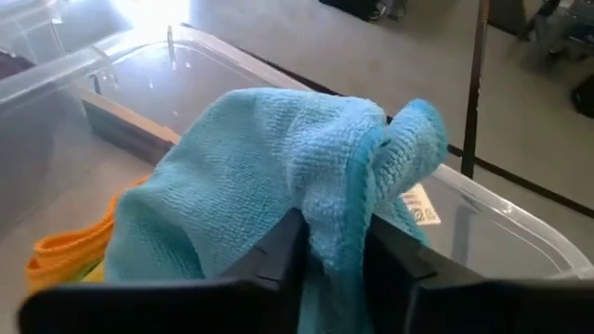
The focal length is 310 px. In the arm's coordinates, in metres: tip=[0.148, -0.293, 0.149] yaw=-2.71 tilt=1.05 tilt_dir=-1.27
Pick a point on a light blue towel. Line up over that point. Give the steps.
Light blue towel: pixel (260, 176)
Where the gripper would land: (332, 221)
Error right in the image ≈ -0.027 m
Error up in the image ≈ 0.017 m
Image right, in the arm's axes = (cos(yaw), sin(yaw)) = (cos(-2.71), sin(-2.71)) = (-0.908, -0.418)
Image up, in the arm's axes = (-sin(yaw), cos(yaw)) = (0.418, -0.908)
Move = error right × image right + error up × image up = -0.027 × (-0.908, -0.418) + 0.017 × (0.418, -0.908) = (0.032, -0.004) m
Target = tip + move = (0.148, -0.293) + (0.032, -0.004) = (0.180, -0.297) m
Distance to move = √(0.032² + (-0.004)²) = 0.032 m
Lined up before the move (within 0.02 m)? 0.032 ≥ 0.02, so no
